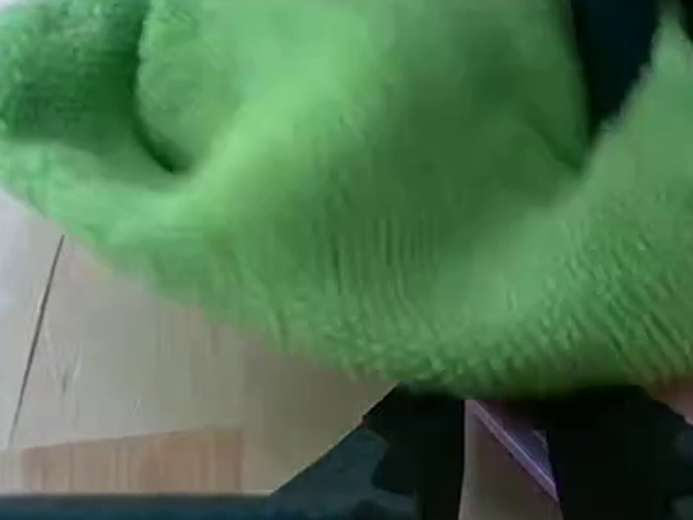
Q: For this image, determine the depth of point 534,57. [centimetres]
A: About 9.6 cm.
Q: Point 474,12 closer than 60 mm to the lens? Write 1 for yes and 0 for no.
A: 0
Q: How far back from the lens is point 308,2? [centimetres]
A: 9.8 cm or so.
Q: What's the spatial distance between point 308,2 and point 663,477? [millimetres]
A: I get 84 mm.
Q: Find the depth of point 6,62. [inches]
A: Close to 4.0 in.
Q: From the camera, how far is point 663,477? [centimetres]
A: The depth is 5.6 cm.
